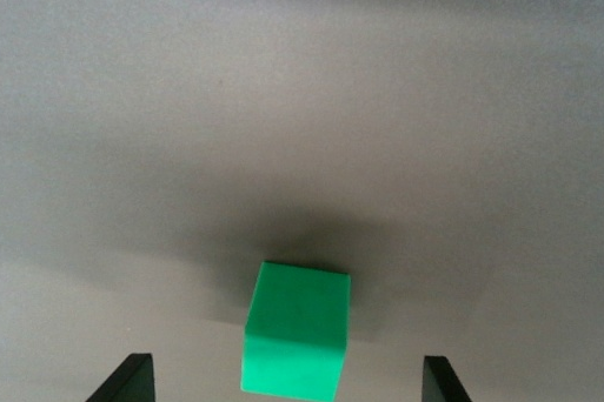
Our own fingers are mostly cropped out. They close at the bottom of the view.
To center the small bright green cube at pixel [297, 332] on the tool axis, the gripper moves zero centimetres right and two centimetres up.
